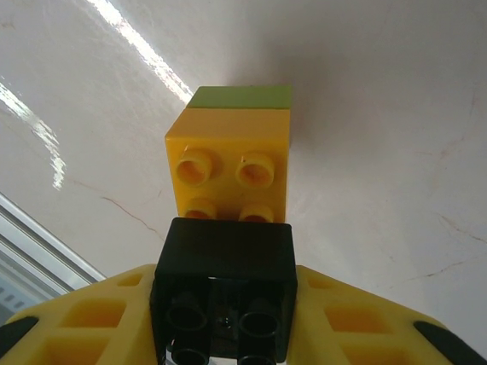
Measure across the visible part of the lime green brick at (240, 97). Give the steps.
Real size: about 3.1 cm
Opposite edges: (192, 97), (291, 97)
Size in pixels = 291 - 192 = 99 px
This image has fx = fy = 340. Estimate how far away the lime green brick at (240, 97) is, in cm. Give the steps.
Distance from the camera = focal length * real size / size in pixels = 340 * 3.1 / 99 = 10.6 cm
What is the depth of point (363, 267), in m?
0.199
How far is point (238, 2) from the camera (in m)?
0.136
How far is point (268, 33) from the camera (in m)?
0.140
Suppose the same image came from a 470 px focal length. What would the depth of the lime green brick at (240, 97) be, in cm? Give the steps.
Distance from the camera = focal length * real size / size in pixels = 470 * 3.1 / 99 = 14.7 cm
